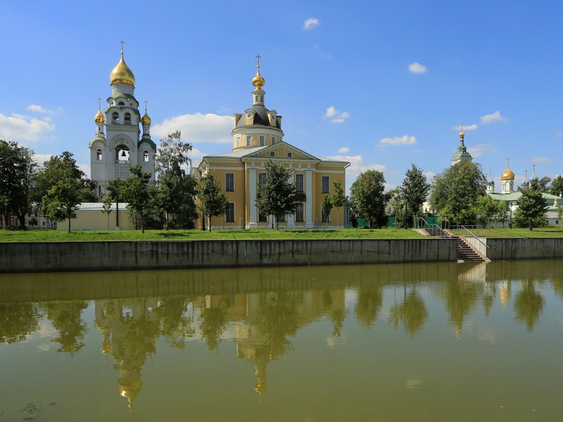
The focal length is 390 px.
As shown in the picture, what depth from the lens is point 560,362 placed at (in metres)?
9.95

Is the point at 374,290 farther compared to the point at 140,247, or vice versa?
the point at 140,247

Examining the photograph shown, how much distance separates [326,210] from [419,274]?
19.8m

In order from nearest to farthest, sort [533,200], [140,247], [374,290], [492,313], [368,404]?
[368,404]
[492,313]
[374,290]
[140,247]
[533,200]

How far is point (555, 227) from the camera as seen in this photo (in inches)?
2017

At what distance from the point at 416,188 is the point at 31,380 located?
124 feet

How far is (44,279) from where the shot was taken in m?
23.5

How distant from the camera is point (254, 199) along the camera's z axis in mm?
44332

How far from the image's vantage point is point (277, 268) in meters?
28.4

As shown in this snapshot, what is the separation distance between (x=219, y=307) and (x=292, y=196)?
931 inches

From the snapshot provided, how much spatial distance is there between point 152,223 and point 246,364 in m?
37.1

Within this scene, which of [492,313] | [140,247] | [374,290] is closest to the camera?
[492,313]

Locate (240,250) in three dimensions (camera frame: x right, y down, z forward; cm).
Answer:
(-303, 291, 2855)

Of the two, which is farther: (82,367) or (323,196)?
(323,196)

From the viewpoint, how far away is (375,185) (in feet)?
144

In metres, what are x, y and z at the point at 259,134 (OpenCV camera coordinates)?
(-2.99, -10.54, 52.86)

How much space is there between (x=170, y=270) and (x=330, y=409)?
21.6 metres

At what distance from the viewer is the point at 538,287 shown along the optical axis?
21.3 m

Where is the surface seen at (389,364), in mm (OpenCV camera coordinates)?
(2765, 3944, 9835)

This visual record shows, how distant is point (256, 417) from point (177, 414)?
1.52m

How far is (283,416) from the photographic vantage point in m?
7.37

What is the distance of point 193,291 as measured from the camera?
2004cm

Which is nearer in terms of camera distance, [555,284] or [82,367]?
[82,367]
